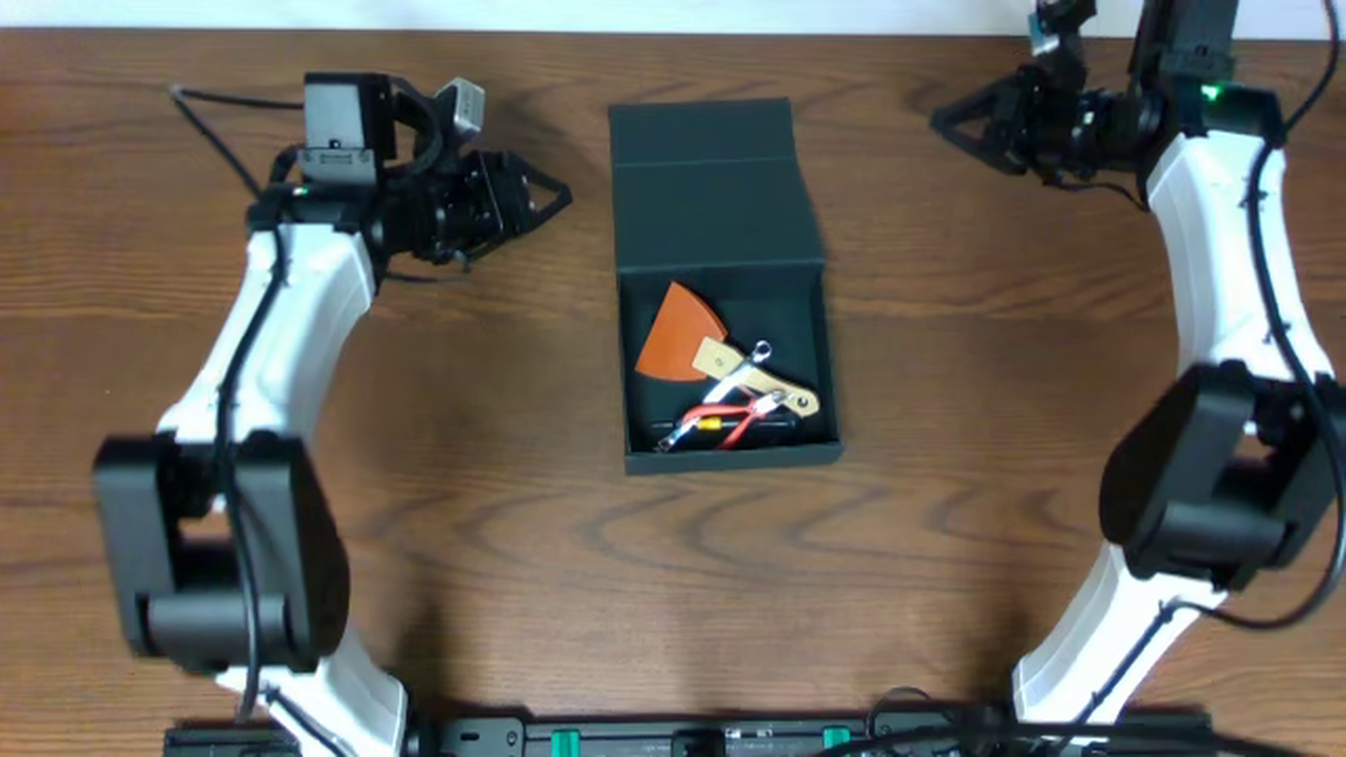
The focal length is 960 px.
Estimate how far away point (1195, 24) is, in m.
0.640
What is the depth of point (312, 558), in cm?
47.3
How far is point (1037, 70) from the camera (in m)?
0.713
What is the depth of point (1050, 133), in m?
0.719
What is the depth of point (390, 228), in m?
0.636
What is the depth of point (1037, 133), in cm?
72.6
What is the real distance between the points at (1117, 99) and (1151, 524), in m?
0.342
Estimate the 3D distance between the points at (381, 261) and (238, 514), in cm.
23.9
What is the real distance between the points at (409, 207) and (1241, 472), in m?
0.560
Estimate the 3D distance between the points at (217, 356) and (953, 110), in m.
0.594
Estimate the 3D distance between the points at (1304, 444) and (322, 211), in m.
0.579
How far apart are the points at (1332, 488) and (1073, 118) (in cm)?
33.2
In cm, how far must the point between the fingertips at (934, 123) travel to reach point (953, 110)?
2.1
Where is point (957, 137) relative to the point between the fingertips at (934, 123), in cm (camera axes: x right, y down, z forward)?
1.1, 1.9, -2.7
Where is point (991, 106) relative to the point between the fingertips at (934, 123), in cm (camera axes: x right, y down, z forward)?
3.9, -0.6, -2.8
